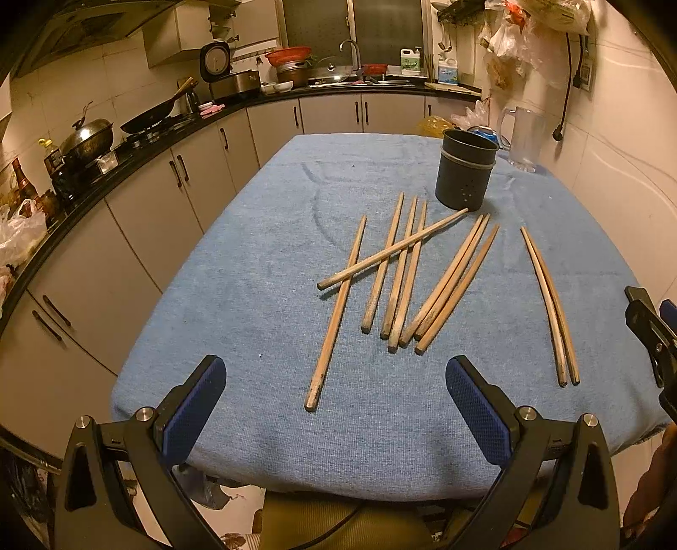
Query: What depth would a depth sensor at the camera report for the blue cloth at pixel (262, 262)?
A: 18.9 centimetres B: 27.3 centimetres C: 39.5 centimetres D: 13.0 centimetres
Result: B: 27.3 centimetres
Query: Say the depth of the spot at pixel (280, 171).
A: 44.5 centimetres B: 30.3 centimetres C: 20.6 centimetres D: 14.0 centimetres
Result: A: 44.5 centimetres
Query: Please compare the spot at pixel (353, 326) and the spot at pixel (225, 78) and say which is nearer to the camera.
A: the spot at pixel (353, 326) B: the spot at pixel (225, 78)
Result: A: the spot at pixel (353, 326)
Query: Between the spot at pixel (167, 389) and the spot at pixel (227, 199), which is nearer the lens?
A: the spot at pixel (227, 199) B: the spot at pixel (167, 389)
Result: B: the spot at pixel (167, 389)
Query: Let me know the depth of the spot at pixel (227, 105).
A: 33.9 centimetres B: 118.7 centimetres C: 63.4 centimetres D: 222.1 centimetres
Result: B: 118.7 centimetres
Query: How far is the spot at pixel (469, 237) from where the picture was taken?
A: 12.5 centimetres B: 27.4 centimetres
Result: B: 27.4 centimetres
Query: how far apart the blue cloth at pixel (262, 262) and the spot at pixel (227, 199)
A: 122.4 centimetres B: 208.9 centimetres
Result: A: 122.4 centimetres
